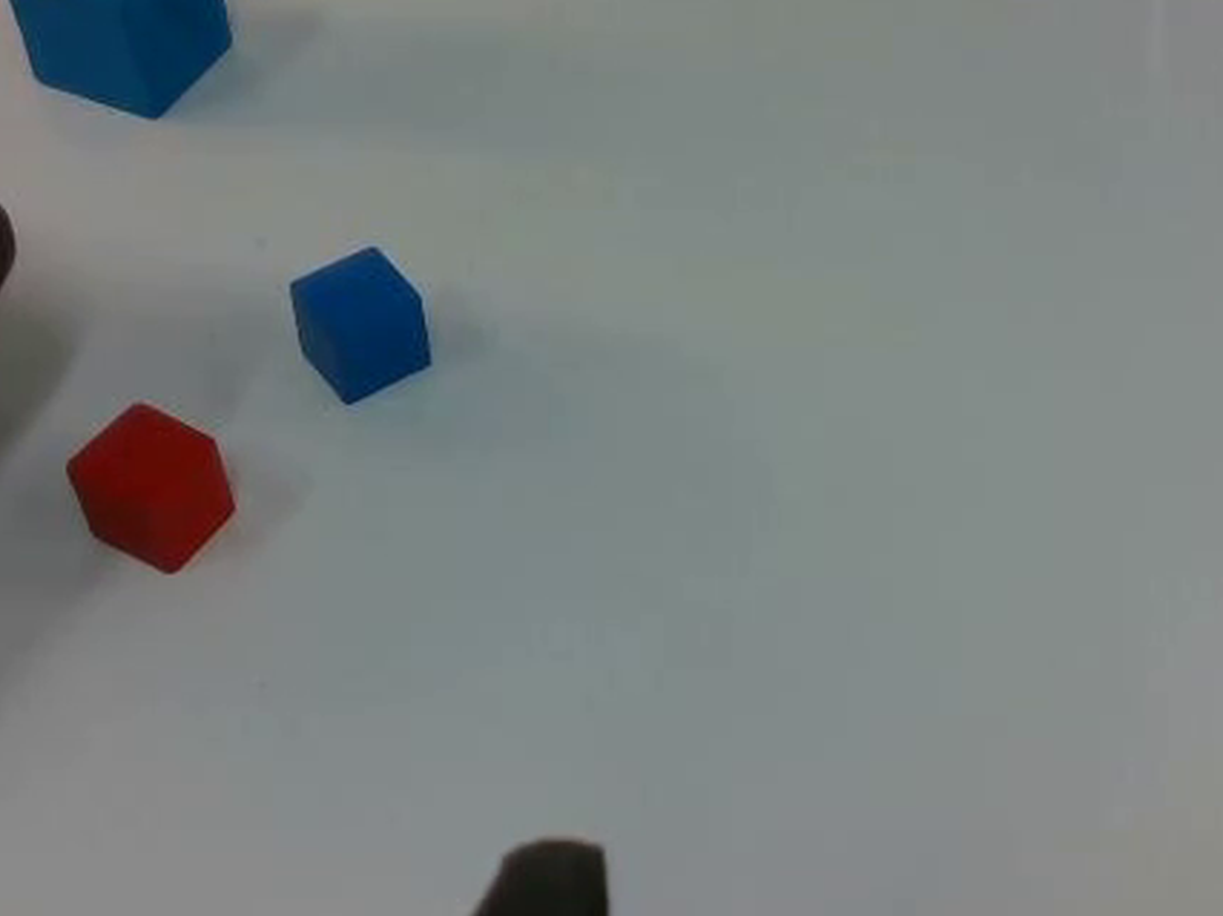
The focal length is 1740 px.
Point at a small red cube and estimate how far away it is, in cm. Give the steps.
Position in the image: (147, 480)
Edge pixels: (101, 434), (206, 539)
Size in the image = √((206 − 101)² + (539 − 434)²) = 148 px
Actual size ≈ 3.9 cm
Depth = focal length × actual size ÷ size in the image = 1740 × 3.9 ÷ 148 = 45.9 cm
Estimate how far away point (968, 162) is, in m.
0.597
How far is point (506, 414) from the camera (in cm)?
51.8
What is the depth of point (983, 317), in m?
0.548
